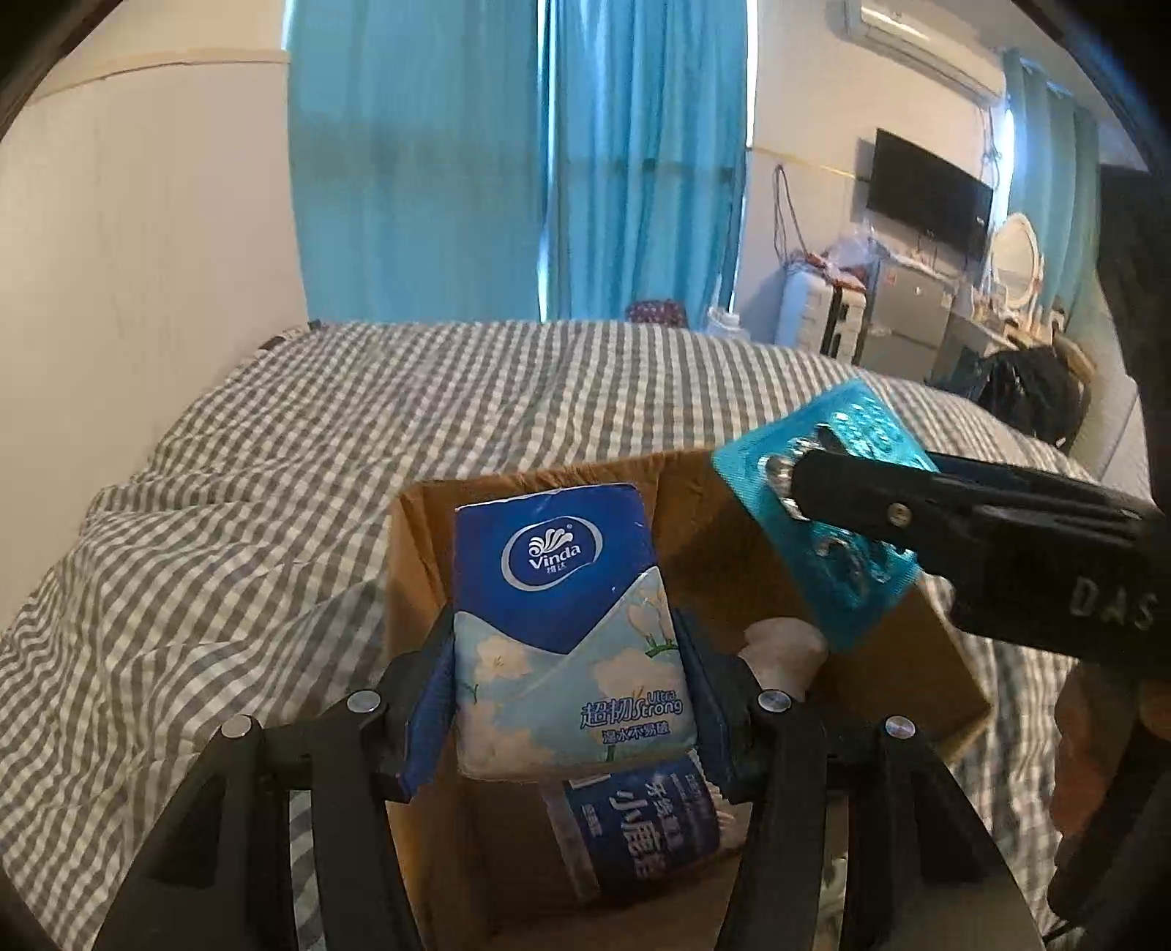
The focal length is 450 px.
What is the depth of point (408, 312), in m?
1.02
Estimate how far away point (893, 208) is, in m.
1.29
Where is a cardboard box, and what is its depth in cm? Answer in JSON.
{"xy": [477, 846], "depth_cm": 15.9}
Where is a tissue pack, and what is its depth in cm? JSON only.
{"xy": [567, 655], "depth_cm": 8.5}
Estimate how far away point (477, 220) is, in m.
1.23
